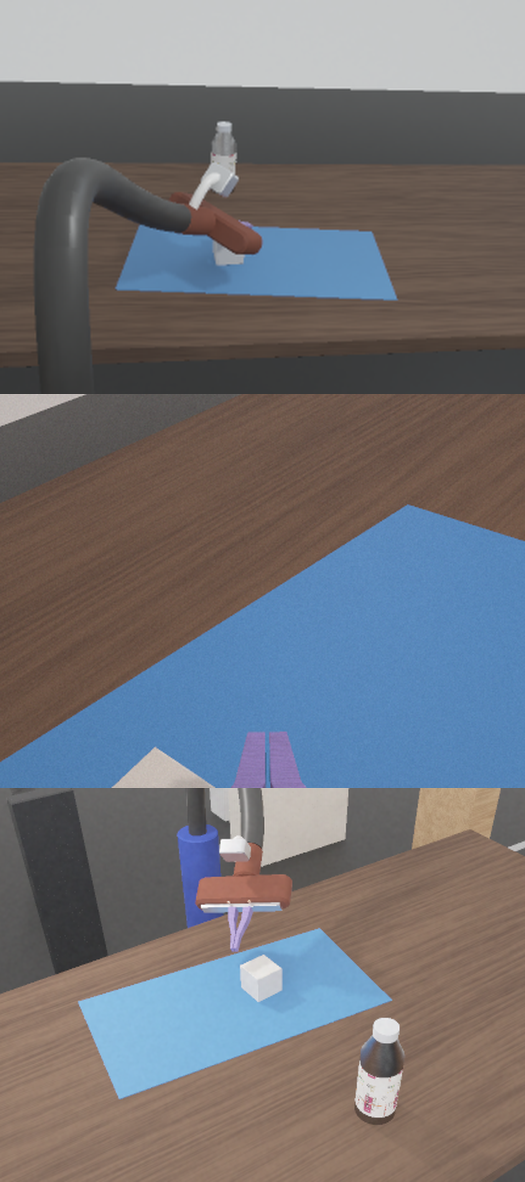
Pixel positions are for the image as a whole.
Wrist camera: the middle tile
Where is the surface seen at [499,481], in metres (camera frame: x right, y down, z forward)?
(0.175, -0.081, 0.385)

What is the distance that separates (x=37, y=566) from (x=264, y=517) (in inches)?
6.87

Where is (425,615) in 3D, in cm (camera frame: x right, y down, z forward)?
(8.8, 1.3, 27.7)

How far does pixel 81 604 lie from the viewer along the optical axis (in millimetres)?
345

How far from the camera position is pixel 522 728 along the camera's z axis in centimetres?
21.0

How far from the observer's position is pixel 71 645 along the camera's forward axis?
311 mm

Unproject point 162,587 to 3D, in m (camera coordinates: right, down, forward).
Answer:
(-0.066, -0.002, 0.346)

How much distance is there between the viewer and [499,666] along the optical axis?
0.239m

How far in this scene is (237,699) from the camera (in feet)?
0.822

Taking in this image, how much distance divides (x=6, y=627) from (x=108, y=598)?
2.58 inches

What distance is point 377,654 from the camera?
0.259 metres

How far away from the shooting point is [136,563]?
0.378 meters

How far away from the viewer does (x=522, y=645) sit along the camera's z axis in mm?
247

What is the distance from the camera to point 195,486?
0.469m
